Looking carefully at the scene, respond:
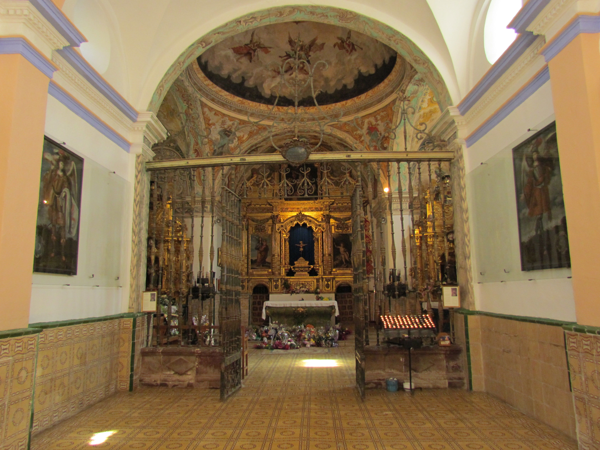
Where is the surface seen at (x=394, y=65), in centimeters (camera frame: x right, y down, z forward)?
(272, -458, 1171)

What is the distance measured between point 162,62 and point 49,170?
10.3ft

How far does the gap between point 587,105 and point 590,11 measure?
838 mm

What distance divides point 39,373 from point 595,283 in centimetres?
544

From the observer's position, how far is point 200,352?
6.36 m

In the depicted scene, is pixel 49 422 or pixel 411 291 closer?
pixel 49 422

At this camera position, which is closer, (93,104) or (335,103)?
(93,104)

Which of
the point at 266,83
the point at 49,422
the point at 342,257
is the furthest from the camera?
the point at 342,257

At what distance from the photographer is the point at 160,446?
3.94 metres

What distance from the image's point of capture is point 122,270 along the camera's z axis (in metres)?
6.32

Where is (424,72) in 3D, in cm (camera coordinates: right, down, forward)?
(219, -268, 718)

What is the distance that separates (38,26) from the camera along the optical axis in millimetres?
3916

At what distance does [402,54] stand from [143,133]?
4746 millimetres

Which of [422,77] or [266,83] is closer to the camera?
[422,77]

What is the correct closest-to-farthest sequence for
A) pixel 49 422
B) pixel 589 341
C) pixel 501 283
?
pixel 589 341
pixel 49 422
pixel 501 283

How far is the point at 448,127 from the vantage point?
6680 millimetres

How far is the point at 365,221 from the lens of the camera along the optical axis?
1622 cm

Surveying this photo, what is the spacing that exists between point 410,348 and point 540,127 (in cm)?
328

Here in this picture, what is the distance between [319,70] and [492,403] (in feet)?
35.1

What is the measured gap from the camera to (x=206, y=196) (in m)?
11.5

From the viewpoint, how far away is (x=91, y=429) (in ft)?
14.6

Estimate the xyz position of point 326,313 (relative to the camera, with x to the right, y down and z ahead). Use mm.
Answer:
(841, 2785, 12758)

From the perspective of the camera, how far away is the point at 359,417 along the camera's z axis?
4836mm
